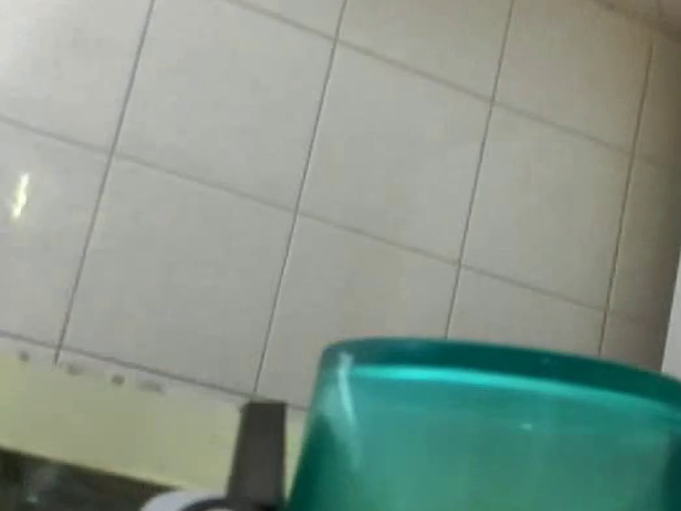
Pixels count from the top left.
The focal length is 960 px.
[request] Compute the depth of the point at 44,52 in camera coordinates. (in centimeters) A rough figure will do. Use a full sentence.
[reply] The point at 44,52 sits 53 cm from the camera.
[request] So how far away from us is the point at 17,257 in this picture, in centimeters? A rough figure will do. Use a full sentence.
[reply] The z-distance from the camera to the point at 17,257 is 51 cm.
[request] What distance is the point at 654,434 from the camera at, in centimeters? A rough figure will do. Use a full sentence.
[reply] The distance from the camera to the point at 654,434 is 14 cm.
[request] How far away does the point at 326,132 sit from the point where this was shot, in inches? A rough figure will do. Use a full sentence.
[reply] In camera coordinates, the point at 326,132 has a depth of 23 in.
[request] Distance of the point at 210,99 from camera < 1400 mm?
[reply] Yes.
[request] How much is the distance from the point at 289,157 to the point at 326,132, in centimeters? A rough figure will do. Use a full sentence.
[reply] The vector from the point at 289,157 to the point at 326,132 has a length of 3 cm.
